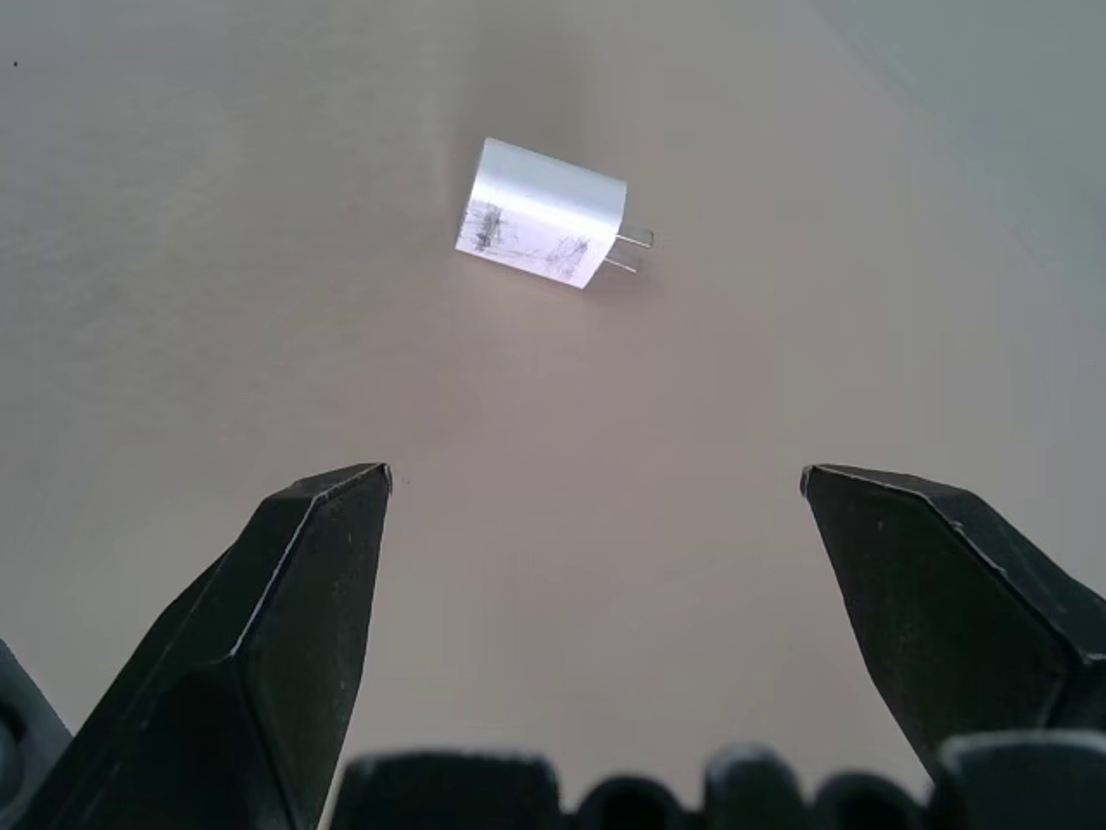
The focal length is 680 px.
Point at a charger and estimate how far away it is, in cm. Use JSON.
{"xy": [538, 211], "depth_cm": 21.2}
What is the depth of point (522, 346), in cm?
23.6
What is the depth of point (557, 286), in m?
0.247
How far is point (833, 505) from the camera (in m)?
0.096
